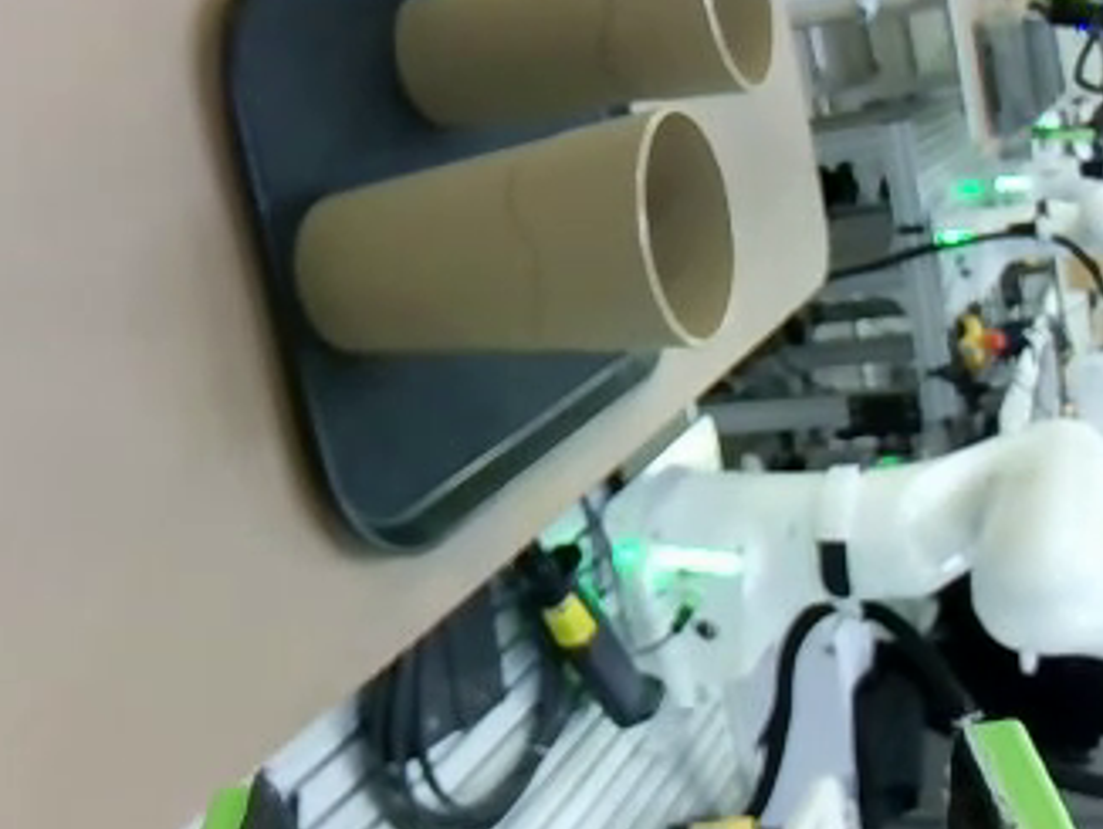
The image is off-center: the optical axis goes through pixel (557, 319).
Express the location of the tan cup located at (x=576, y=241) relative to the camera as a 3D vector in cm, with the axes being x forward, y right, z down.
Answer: (40.6, 0.6, -2.6)
